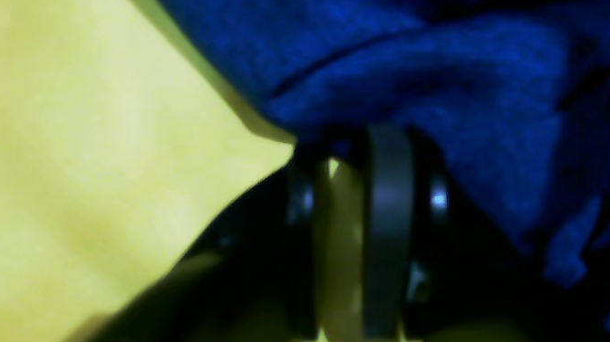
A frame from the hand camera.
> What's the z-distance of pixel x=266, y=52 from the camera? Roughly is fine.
11 cm
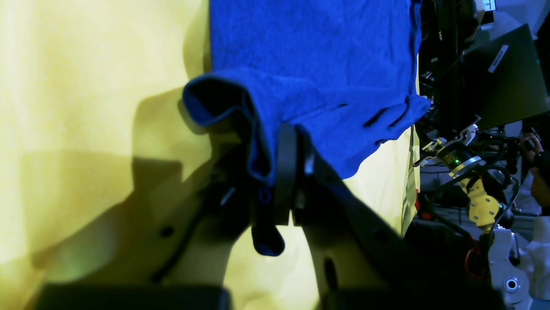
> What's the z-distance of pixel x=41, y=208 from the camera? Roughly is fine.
7 cm
